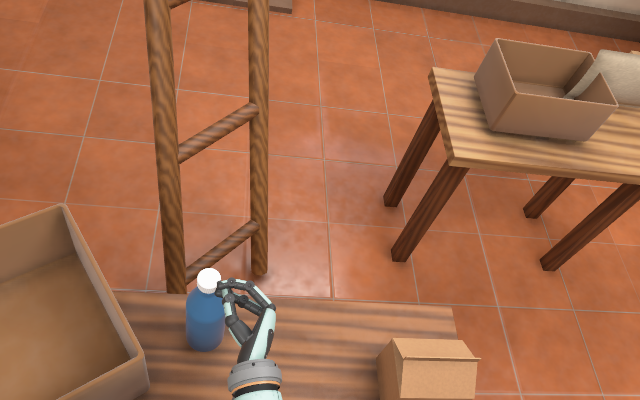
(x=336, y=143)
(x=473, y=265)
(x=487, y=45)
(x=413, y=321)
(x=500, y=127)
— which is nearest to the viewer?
(x=413, y=321)

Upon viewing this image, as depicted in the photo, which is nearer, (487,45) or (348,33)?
(348,33)

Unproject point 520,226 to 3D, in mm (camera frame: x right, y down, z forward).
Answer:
(801, 106, 2105)

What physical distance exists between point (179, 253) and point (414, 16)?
6.570 ft

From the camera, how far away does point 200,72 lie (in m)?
2.242

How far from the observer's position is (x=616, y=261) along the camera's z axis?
2.101 metres

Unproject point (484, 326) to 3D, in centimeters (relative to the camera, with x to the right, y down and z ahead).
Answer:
(56.4, 43.4, 180.8)

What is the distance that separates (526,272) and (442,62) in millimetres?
1170

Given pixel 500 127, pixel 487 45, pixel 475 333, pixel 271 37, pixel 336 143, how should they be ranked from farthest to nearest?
pixel 487 45 → pixel 271 37 → pixel 336 143 → pixel 475 333 → pixel 500 127

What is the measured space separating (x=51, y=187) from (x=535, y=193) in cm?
187.4

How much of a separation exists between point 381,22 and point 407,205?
1.154m

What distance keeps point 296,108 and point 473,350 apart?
118.0 centimetres

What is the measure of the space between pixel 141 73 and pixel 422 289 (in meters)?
1.413

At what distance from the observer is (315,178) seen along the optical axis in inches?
80.09

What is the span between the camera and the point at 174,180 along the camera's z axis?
1316mm

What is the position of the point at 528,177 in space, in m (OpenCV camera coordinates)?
(0.901, -0.097, 2.277)

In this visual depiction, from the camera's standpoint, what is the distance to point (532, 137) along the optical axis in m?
1.475

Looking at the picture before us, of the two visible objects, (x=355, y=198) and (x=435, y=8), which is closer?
(x=355, y=198)

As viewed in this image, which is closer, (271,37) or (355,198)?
(355,198)

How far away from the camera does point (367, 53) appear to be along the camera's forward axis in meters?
2.549

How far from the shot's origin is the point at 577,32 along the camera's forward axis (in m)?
3.059

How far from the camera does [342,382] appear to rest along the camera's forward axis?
936 millimetres

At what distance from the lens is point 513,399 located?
167.6 cm
